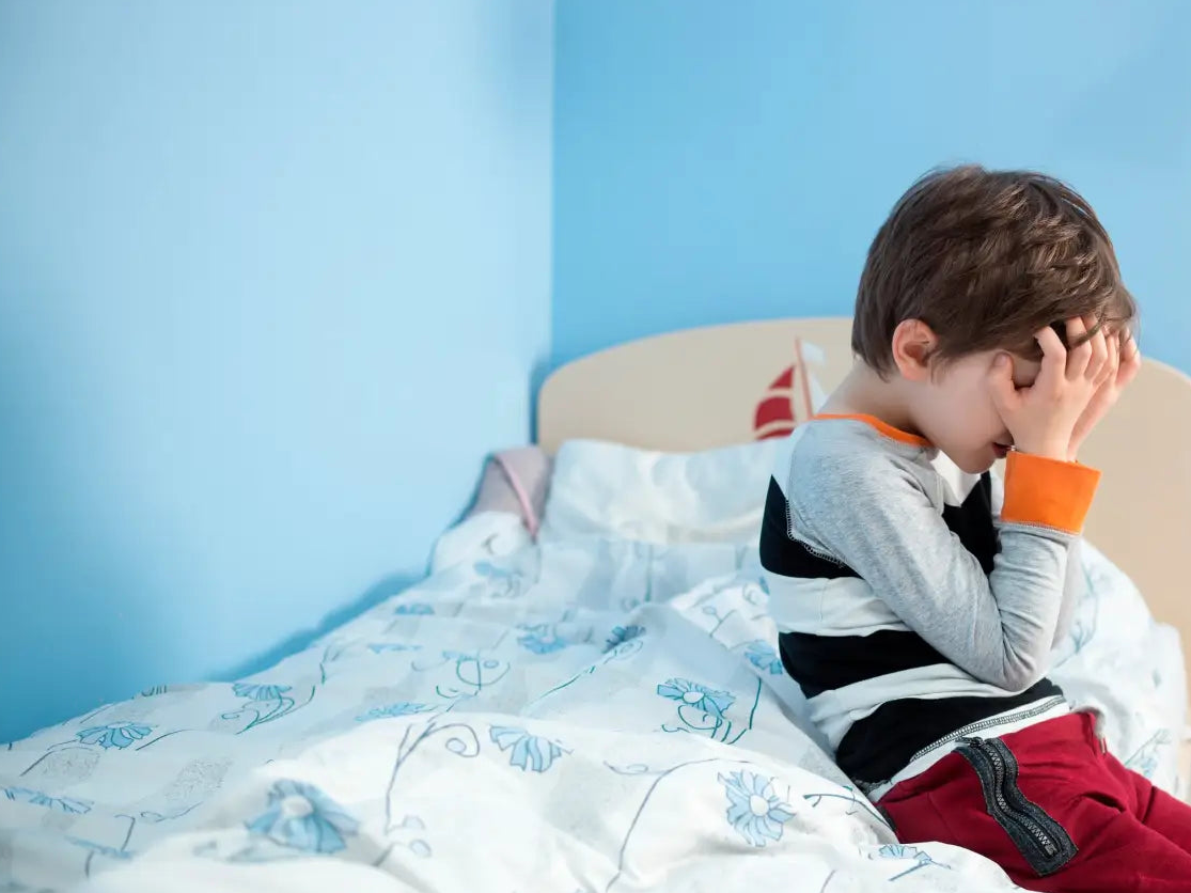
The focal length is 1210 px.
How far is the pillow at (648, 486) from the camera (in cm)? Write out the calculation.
Edges: (547, 494), (766, 494)
Physical span: about 33.4 cm
Span in pixels = 766 - 547 = 219 px
Depth = focal length * physical span / span in pixels = 1210 * 33.4 / 219 = 184.5 cm
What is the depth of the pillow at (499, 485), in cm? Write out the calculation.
Edges: (546, 452), (527, 534)
Physical span: about 13.1 cm
Span in pixels = sqrt((546 - 527)^2 + (534 - 452)^2) = 84 px
Depth = focal length * physical span / span in pixels = 1210 * 13.1 / 84 = 188.7 cm
